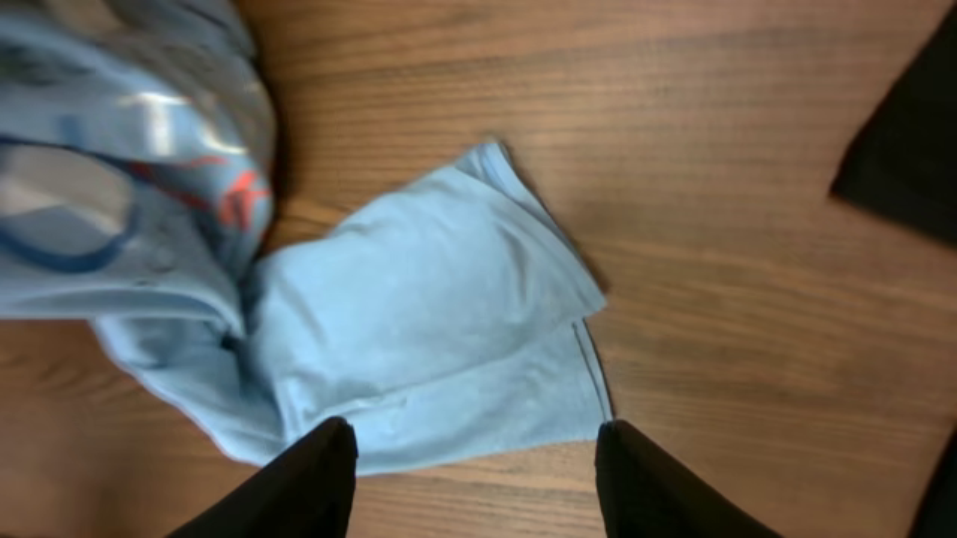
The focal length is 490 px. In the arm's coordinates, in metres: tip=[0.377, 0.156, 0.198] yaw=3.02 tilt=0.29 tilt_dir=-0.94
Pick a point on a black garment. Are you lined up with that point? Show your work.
Black garment: at (899, 169)
Going straight down, the gripper lands at: (544, 252)
Offset right in the image ~ 0.175 m
Offset up in the image ~ 0.051 m
Image right, in the arm's axes = (cos(yaw), sin(yaw)) = (cos(3.02), sin(3.02)) = (-0.993, 0.121)
Image up, in the arm's axes = (-sin(yaw), cos(yaw)) = (-0.121, -0.993)
Move = offset right * image right + offset up * image up = 0.175 * (-0.993, 0.121) + 0.051 * (-0.121, -0.993) = (-0.180, -0.029) m
Goal = tip + move = (0.377, 0.156) + (-0.180, -0.029) = (0.197, 0.127) m
Length of the move = sqrt((-0.180)**2 + (-0.029)**2) = 0.182 m
Lined up (within 0.02 m)? 0.182 >= 0.02, so no
